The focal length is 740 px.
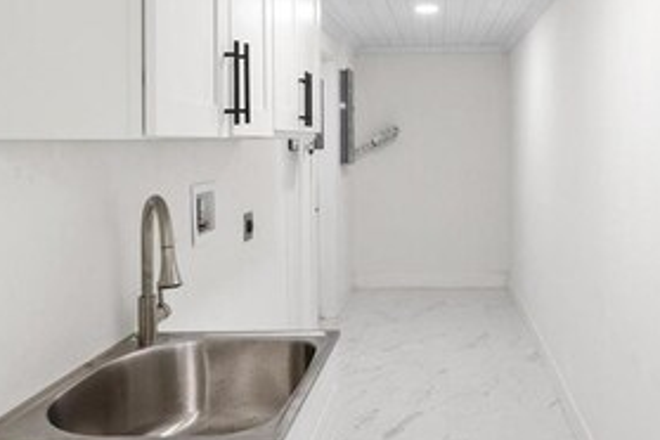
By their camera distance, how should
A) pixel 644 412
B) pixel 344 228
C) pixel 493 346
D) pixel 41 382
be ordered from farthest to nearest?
pixel 344 228 → pixel 493 346 → pixel 644 412 → pixel 41 382

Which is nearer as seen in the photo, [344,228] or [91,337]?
[91,337]

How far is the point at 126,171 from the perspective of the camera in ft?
6.37

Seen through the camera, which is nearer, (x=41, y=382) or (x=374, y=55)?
(x=41, y=382)

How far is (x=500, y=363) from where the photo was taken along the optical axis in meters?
4.57

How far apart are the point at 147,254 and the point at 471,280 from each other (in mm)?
5132

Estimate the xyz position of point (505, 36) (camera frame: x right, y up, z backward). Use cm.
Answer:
(137, 143, -556)

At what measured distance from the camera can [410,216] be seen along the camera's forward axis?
6679mm

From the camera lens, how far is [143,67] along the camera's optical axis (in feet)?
4.21

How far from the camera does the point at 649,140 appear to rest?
2244 millimetres

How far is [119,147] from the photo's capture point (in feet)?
6.20

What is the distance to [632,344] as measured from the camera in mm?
2532

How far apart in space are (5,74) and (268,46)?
84cm

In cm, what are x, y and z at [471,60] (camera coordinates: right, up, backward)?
(128, 144, -645)

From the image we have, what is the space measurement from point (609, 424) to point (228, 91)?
2.08 m

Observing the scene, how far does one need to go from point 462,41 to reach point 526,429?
3.31 metres

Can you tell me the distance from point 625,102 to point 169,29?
5.90 ft

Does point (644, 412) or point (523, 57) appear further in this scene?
point (523, 57)

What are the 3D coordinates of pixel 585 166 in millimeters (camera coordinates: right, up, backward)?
(1170, 243, -3267)

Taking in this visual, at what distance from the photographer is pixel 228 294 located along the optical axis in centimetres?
280

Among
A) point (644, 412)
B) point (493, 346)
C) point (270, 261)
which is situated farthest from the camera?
point (493, 346)

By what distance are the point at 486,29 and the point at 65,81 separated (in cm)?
440

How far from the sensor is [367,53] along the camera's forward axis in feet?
21.3
